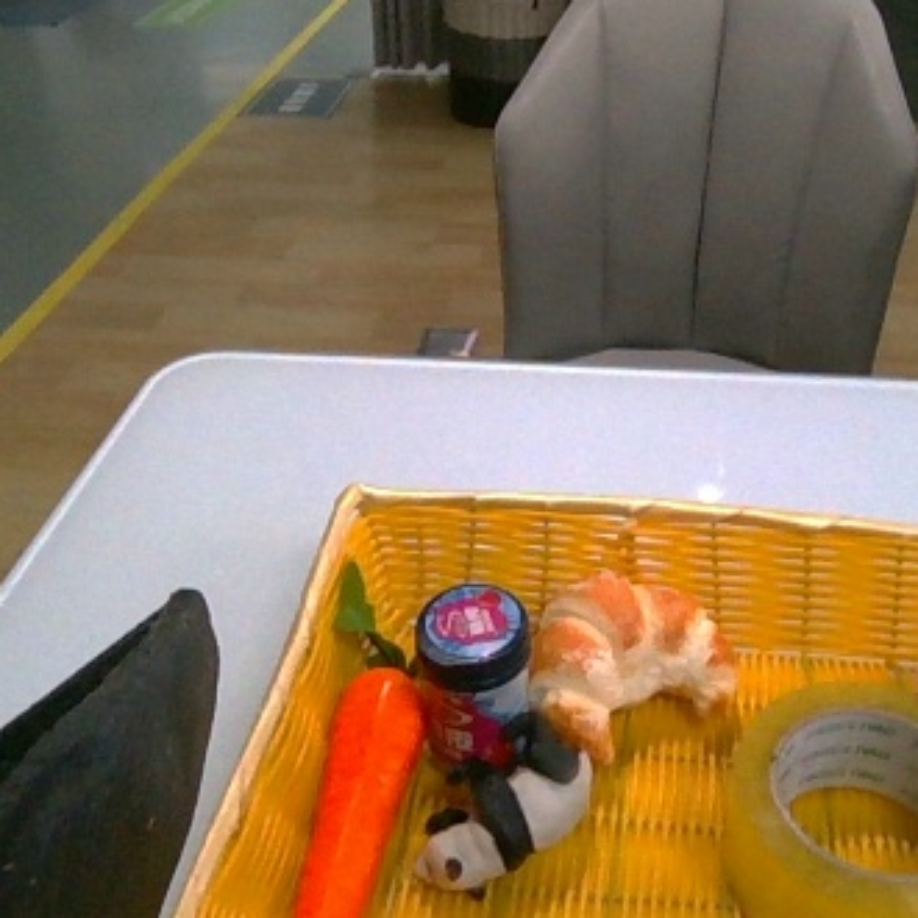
The arm's lateral step to align the jaws with the tape located at (x=877, y=833) is 13 cm to the right.
Depth-wise, along the approach, the tape located at (x=877, y=833) lies in front of the fingers by 23 cm.
